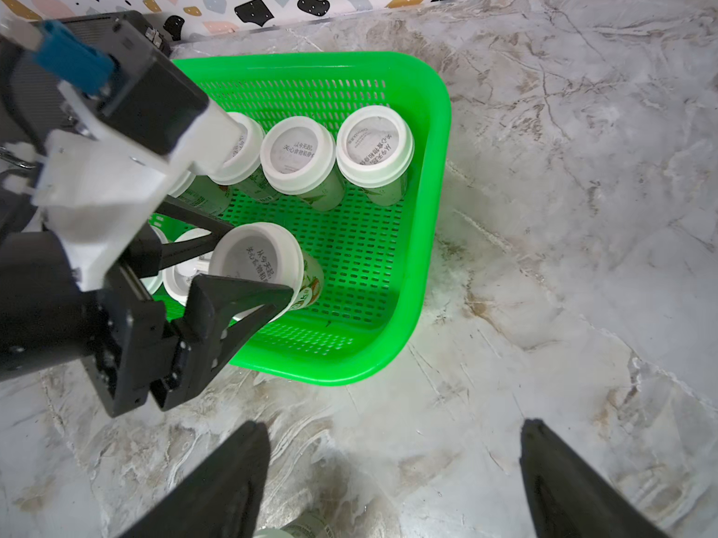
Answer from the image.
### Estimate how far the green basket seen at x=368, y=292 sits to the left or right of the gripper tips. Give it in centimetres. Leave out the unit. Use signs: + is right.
-2.9

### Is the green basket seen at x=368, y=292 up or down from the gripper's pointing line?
down

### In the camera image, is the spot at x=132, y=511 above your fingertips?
no

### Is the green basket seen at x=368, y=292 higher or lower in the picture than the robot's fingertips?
higher

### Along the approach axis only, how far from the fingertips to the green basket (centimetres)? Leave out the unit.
21.0

